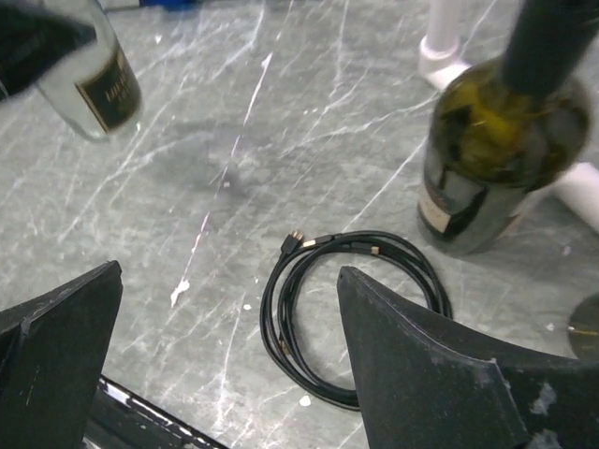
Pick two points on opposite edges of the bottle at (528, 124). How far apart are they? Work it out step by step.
Physical size ~ 6.9 cm
Edges: (467, 70), (572, 163)
Size in the image = sqrt((572 - 467)**2 + (163 - 70)**2) = 140 px
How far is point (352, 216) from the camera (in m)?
0.413
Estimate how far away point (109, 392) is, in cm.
45.3
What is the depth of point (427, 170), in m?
0.264
